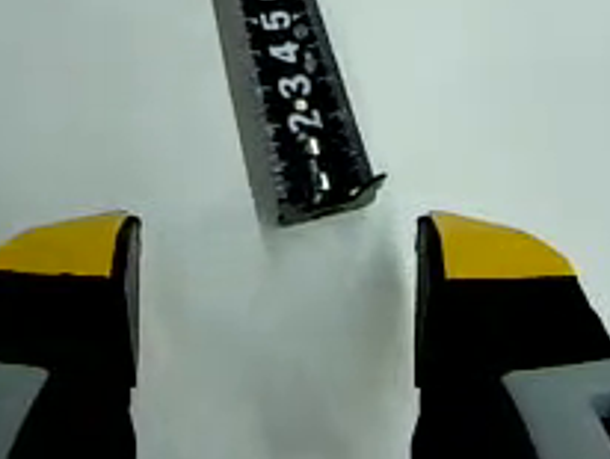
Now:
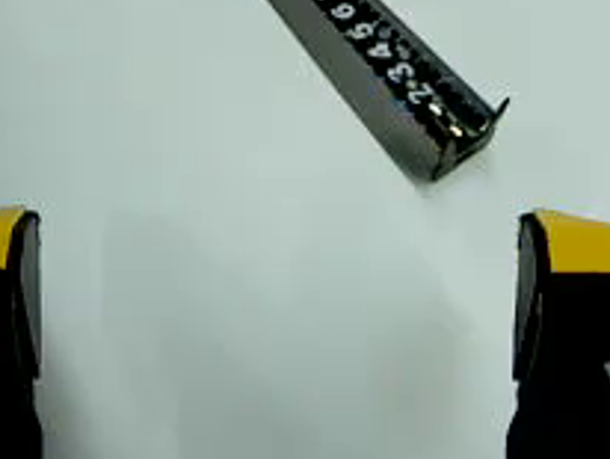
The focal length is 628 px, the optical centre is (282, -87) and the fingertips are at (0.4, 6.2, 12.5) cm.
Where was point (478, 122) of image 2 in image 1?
[350, 183]
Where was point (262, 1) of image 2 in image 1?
out of view
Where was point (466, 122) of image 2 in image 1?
[338, 177]
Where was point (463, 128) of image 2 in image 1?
[333, 182]
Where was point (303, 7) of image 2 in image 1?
out of view
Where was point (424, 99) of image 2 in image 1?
[306, 129]
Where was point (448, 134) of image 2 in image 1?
[313, 183]
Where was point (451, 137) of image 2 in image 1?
[315, 187]
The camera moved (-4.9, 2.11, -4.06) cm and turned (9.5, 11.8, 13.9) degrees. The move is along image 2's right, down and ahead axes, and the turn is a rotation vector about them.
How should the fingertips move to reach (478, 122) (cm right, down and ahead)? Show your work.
Match in image 1: (350, 183)
Lens distortion: large, but it has little effect on this depth
With the camera's turn undone = (350, 183) rotated by (-9.5, -11.8, -13.9) degrees = (303, 301)
Shift in y = 301 - 122 = 179 px
Pixels from centre = 301 - (-87) = 388 px
Depth = (focal length * move down - pixels from centre * move ahead) / shift = (628 * 2.11 - 388 * (-4.06)) / 179 = (1325.08 - (-1575.28)) / 179 = 2900.36 / 179 = 16.2 cm
Right of the camera: about 5.5 cm
Down from the camera: about 5.8 cm
Offset = (right, down, depth) - fingertips = (5.5, 5.8, 16.2) - (0.4, 6.2, 12.5) = (5.1, -0.4, 3.7) cm
Would the fingertips close on that exact spot? no
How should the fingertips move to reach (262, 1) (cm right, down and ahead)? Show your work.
Match in image 1: out of view, so can't triangulate
Depth by eye: about 22.0 cm
Right of the camera = (x - centre x) * depth / focal length = (262 - 282) * 22.0 / 628 = -0.7 cm
Down from the camera = (y - centre y) * depth / focal length = (1 - (-87)) * 22.0 / 628 = 3.1 cm
Offset = (right, down, depth) - fingertips = (-0.7, 3.1, 22.0) - (0.4, 6.2, 12.5) = (-1.1, -3.1, 9.5) cm
Would the fingertips close on that exact spot? no
